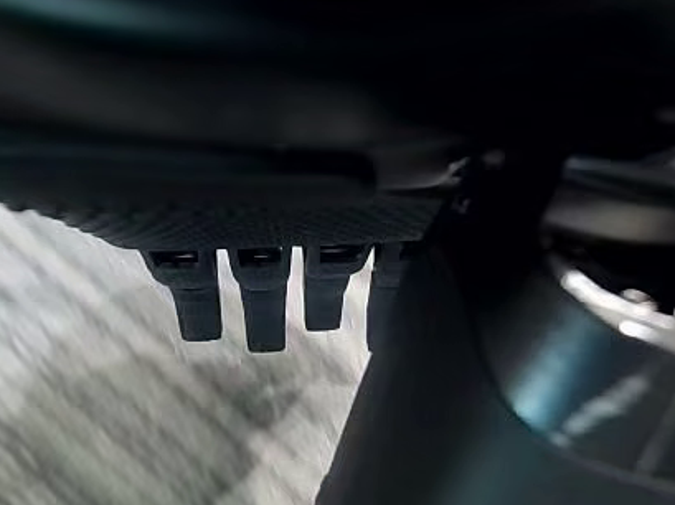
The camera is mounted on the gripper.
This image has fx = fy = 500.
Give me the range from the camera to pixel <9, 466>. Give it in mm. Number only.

162

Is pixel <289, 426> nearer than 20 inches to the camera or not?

yes

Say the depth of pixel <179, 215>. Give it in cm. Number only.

6.9

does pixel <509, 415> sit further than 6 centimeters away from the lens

no

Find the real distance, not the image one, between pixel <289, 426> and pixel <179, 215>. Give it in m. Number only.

0.146

